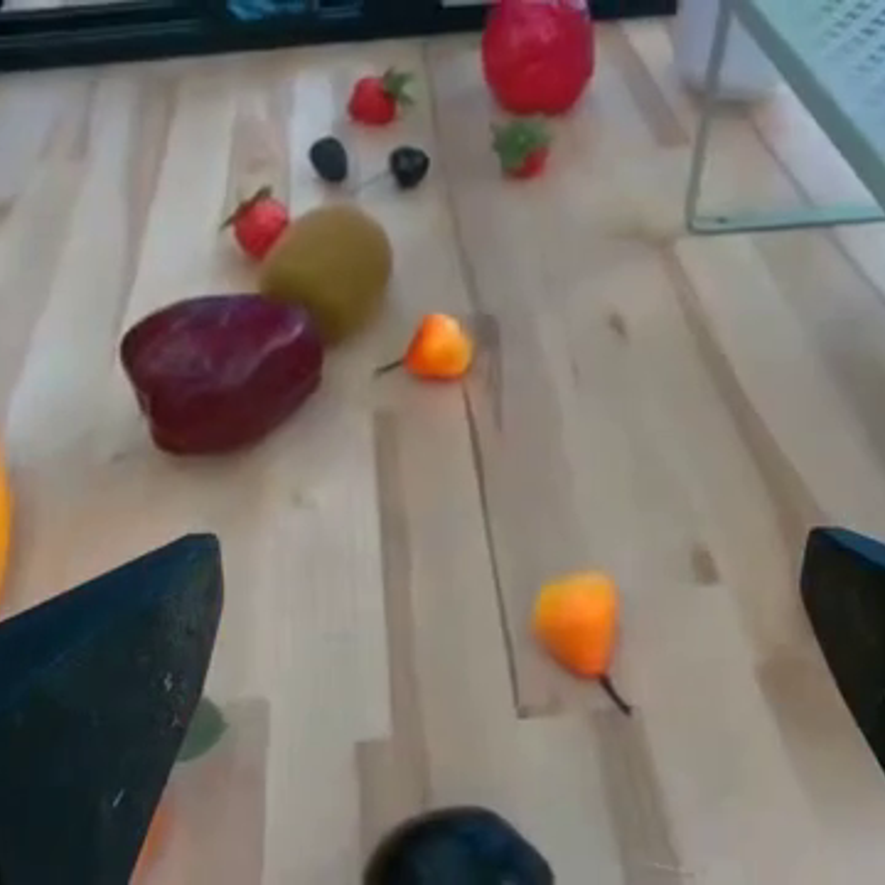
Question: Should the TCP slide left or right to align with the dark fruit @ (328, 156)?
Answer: left

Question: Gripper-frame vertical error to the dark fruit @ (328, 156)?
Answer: up: 1.7 in

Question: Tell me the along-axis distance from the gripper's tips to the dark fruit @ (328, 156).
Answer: 17.2 in

